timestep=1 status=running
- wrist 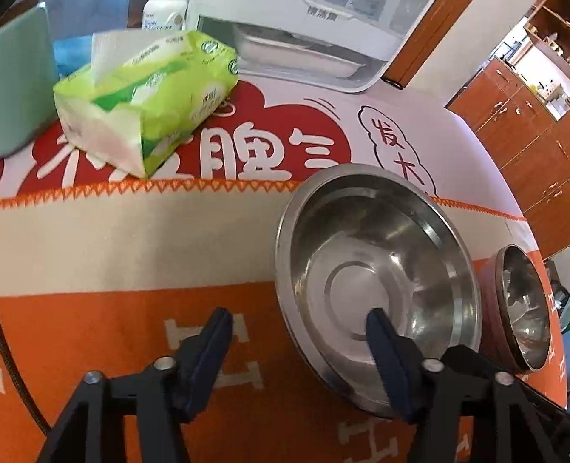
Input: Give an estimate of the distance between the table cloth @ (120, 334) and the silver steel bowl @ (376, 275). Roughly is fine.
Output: 7 inches.
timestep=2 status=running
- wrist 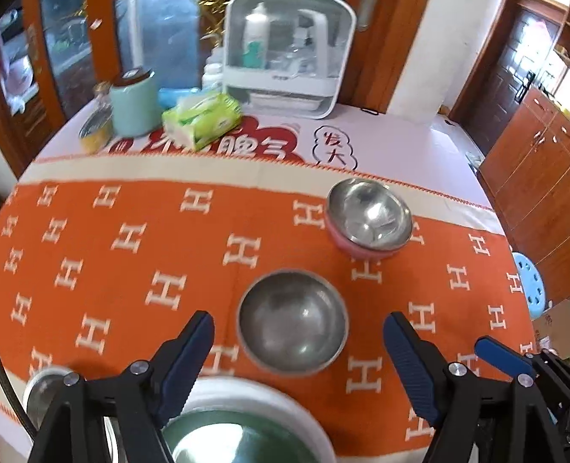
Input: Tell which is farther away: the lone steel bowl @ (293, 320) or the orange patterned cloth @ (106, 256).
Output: The orange patterned cloth.
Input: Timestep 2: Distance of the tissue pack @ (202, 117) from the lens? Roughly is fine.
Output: 17 inches.
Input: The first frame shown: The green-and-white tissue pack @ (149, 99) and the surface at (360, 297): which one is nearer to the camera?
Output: The green-and-white tissue pack @ (149, 99).
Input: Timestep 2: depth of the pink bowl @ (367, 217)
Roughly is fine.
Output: 14 inches.
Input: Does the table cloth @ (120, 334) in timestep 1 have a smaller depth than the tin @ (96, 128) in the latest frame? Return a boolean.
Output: True
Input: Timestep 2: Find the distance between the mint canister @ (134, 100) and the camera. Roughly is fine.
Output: 16 inches.
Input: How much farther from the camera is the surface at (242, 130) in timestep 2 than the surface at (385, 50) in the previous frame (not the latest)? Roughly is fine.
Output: 10 inches.
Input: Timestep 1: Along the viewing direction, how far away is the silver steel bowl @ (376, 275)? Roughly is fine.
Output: 7 inches.
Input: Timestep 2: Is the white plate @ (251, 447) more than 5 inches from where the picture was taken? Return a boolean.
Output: True
